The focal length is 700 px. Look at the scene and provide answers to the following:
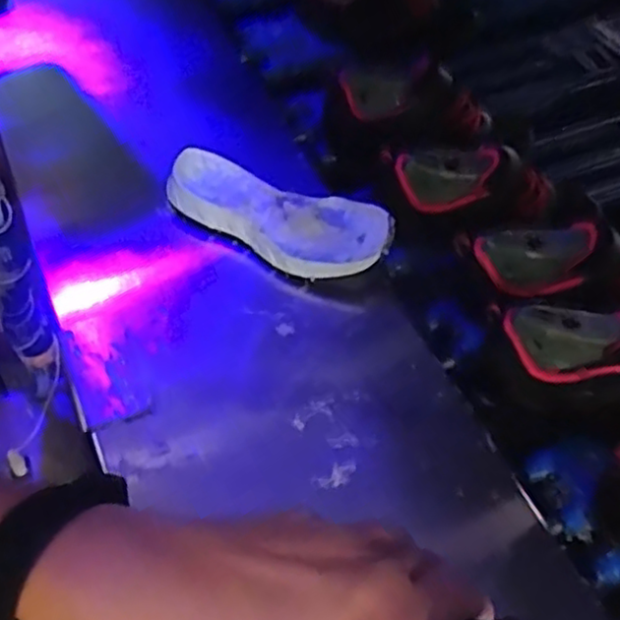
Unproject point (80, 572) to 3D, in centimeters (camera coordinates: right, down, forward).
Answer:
(-7.1, 8.1, 20.8)

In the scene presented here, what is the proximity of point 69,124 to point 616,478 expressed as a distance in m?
0.547

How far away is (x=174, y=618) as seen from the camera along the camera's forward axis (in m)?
0.207

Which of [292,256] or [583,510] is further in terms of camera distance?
[292,256]

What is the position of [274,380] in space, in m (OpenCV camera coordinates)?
(-0.025, 0.048, 0.478)

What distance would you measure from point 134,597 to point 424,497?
0.258m

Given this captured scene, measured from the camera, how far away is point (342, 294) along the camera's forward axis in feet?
1.776

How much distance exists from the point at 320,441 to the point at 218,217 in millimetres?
195

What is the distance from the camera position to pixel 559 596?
40.3 cm

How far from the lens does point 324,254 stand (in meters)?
0.533

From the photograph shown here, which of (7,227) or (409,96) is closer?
(7,227)

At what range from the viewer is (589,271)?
0.499m

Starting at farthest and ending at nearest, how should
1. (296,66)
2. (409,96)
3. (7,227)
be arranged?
(296,66) → (409,96) → (7,227)

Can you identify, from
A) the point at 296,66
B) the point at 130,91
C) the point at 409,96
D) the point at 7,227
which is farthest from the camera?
the point at 296,66

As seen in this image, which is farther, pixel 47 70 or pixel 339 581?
pixel 47 70

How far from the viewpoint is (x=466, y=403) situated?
1.594 feet

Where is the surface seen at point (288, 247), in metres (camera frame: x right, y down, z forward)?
(-0.016, -0.048, 0.541)

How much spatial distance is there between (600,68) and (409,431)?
19.25 inches

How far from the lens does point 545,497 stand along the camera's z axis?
48.2 cm

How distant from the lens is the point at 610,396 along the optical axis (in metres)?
0.474

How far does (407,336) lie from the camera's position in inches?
20.40

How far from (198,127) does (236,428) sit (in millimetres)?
331

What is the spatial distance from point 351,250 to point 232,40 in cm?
34.9
